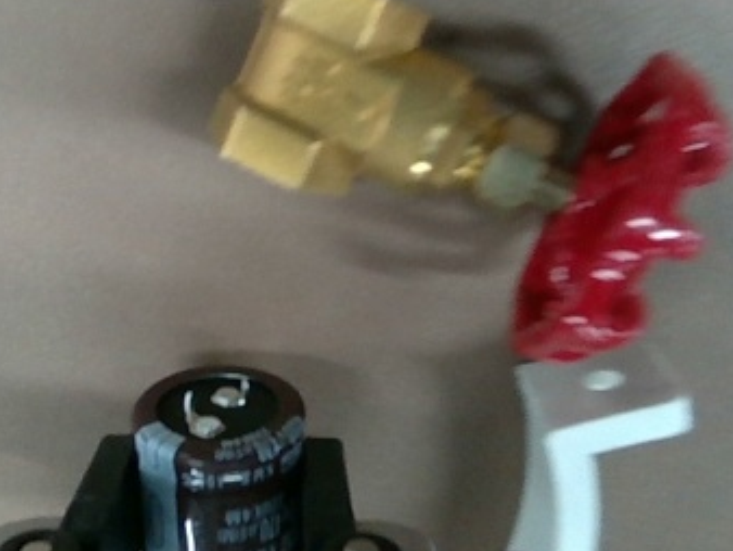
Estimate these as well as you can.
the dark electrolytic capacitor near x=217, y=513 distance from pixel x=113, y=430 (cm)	4.8
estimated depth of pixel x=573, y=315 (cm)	12.9
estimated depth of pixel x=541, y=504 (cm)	17.5
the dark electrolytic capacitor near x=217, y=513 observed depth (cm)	13.8
